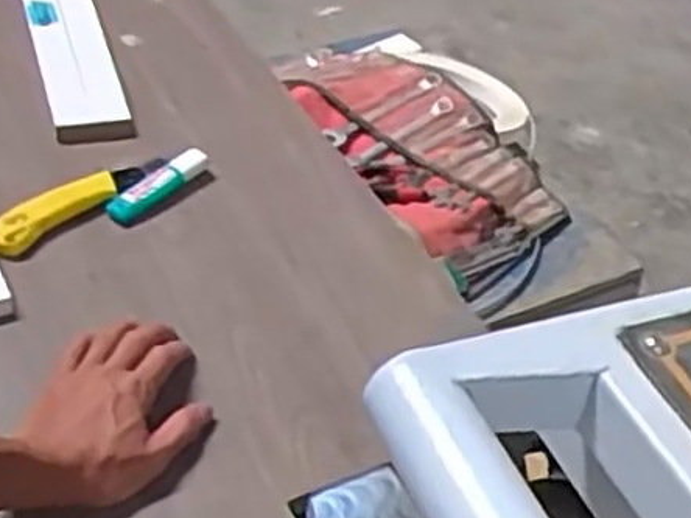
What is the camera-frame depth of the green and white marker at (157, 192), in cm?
90.2
